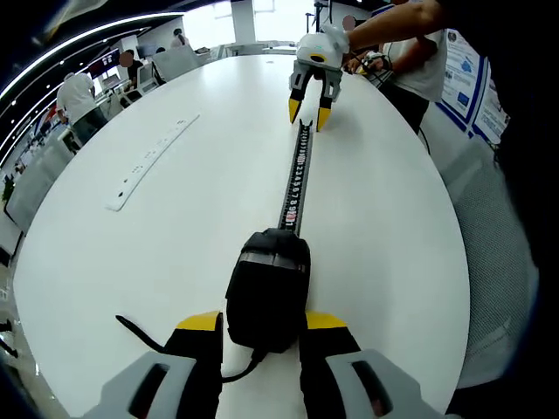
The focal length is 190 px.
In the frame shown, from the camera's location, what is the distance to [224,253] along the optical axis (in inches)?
7.46

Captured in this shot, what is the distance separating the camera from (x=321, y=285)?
169mm

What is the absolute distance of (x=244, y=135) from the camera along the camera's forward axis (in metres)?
0.31

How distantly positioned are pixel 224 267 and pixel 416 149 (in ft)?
1.51

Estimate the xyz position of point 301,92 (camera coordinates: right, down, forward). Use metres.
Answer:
(0.058, -0.236, 0.272)

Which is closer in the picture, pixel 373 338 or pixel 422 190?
pixel 373 338

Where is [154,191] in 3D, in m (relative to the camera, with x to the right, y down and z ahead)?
(-0.179, -0.047, 0.243)

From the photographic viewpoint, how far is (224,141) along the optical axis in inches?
11.83

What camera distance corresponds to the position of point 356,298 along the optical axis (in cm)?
15.9

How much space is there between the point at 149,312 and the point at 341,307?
20.0 cm

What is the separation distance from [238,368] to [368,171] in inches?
12.14

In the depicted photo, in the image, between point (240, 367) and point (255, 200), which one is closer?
point (240, 367)

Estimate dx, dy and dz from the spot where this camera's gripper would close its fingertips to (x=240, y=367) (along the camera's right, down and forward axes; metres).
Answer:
(-0.030, 0.073, 0.012)

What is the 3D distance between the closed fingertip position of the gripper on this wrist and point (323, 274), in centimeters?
7.8

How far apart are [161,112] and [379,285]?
0.68m

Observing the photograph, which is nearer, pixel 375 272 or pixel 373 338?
pixel 373 338

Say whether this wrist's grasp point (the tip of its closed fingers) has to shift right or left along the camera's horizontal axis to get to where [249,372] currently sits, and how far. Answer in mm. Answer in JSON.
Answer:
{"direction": "left", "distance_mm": 22}

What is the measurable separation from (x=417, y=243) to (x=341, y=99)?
0.47 m

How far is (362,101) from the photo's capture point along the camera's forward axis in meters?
0.44

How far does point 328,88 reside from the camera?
258 mm

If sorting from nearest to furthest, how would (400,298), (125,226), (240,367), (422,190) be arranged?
(240,367), (400,298), (125,226), (422,190)

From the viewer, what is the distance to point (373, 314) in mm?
148

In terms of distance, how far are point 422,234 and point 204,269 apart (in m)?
0.28

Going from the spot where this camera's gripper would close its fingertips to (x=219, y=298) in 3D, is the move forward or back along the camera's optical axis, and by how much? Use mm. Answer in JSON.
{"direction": "forward", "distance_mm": 48}

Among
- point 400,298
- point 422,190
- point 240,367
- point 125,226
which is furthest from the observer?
point 422,190

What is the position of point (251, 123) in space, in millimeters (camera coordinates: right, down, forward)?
(-36, -198, 334)

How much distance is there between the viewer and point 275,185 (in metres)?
0.24
